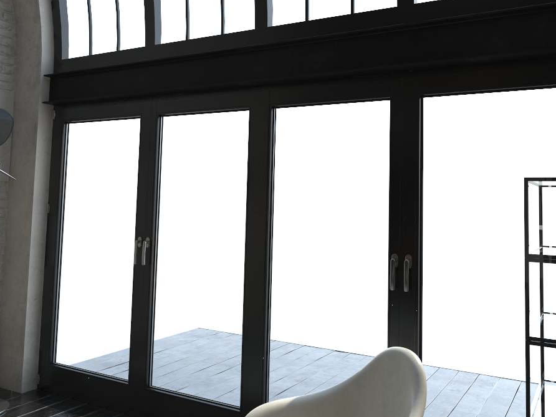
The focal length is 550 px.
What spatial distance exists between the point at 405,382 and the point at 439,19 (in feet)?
6.25

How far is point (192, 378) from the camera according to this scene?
5151mm

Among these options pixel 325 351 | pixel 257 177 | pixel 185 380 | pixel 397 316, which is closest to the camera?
pixel 397 316

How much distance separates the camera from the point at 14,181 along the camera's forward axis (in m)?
4.81

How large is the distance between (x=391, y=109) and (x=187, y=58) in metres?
1.61

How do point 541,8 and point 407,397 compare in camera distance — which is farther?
point 541,8

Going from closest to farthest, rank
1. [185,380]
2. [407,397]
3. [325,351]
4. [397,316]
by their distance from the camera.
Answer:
[407,397] → [397,316] → [185,380] → [325,351]

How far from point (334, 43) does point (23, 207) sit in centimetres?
302

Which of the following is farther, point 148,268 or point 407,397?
point 148,268

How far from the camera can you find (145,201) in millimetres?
4214

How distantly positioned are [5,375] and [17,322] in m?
0.46

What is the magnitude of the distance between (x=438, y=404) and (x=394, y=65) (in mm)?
2900

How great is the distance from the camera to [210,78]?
12.7 feet

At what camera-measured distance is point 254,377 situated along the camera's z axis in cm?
371

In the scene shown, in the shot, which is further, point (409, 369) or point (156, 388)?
point (156, 388)

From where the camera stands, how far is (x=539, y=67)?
111 inches

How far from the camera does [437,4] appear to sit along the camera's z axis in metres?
3.07

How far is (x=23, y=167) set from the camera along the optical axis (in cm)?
475

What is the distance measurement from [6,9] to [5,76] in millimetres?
583

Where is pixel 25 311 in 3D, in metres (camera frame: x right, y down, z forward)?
(-2.07, 0.84, 4.69)

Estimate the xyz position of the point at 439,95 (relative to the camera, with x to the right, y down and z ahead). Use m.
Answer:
(0.93, -0.65, 3.10)

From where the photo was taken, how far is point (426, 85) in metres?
3.12

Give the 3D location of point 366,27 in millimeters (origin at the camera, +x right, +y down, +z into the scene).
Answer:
(541, -1108, 3293)
